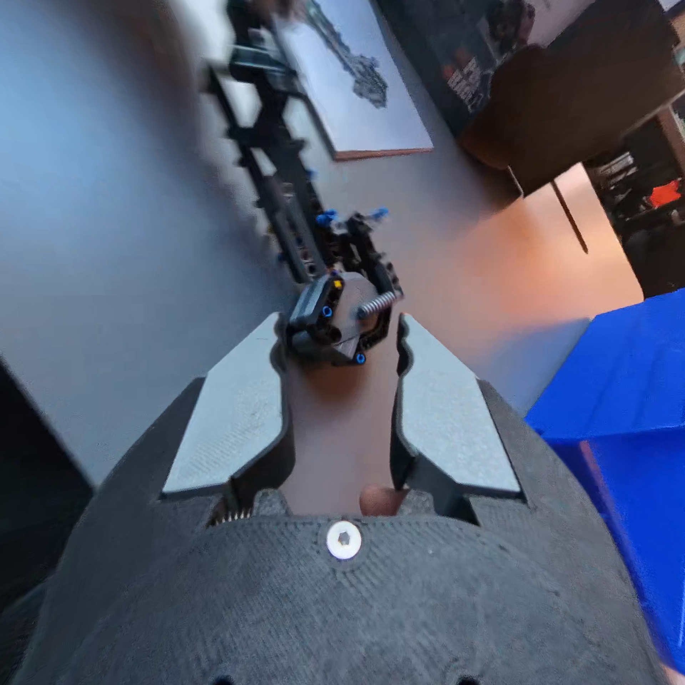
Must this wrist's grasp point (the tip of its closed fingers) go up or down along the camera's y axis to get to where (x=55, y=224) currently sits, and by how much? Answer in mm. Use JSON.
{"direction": "up", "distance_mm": 36}

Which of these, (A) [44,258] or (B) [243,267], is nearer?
(A) [44,258]

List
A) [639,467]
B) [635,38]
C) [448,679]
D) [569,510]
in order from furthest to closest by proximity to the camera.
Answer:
[639,467], [635,38], [569,510], [448,679]

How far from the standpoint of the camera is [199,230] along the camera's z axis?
15.3cm

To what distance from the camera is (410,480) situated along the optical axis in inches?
2.87

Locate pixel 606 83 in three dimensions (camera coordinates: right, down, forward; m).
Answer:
(0.224, -0.220, 0.244)

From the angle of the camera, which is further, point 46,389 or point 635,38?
point 635,38

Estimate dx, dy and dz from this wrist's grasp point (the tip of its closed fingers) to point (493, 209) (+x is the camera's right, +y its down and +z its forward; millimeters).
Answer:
(167, -132, 164)

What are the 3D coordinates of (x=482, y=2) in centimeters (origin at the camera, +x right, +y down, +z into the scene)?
(11.6, -28.2, 23.8)

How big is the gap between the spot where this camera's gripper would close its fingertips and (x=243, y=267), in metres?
0.062

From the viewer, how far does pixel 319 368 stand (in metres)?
0.171

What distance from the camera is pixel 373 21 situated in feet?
0.882

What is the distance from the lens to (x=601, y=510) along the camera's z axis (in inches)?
8.12

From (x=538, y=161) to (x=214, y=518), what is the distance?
0.435 metres

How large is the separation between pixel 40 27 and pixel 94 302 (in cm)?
13.6

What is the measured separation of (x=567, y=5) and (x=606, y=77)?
6.8 cm

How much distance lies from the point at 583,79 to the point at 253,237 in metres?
0.314

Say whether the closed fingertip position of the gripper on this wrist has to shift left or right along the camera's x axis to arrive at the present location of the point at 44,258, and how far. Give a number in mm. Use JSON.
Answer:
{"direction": "left", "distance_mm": 122}

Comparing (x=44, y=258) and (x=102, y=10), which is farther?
(x=102, y=10)

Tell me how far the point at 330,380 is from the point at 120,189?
0.470 ft

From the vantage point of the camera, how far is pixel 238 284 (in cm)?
15.7

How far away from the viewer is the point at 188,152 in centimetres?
15.8

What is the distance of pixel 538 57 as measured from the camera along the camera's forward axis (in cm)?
23.7

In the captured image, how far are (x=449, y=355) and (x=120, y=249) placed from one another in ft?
0.497

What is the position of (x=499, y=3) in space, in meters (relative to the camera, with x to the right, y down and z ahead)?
(0.127, -0.274, 0.232)

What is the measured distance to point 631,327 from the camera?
304 mm

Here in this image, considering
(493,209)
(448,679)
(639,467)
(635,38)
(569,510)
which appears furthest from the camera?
(639,467)
